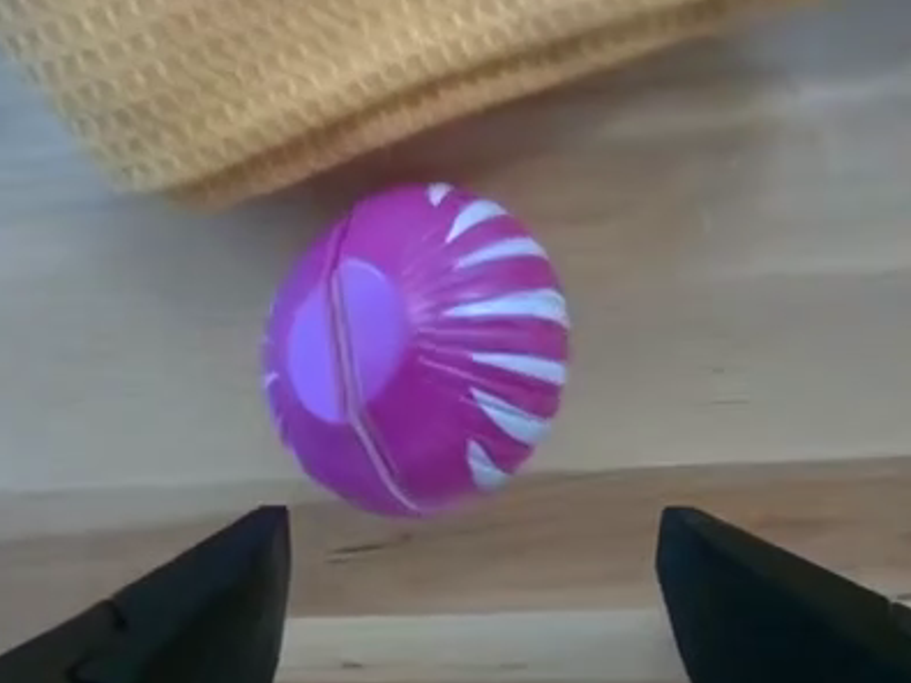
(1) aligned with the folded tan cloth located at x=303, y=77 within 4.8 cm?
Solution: No.
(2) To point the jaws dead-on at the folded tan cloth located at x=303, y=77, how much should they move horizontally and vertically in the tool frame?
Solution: 1.2 in to the left / 2.6 in up.
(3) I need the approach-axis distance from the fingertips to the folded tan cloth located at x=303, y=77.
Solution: 1.3 in.
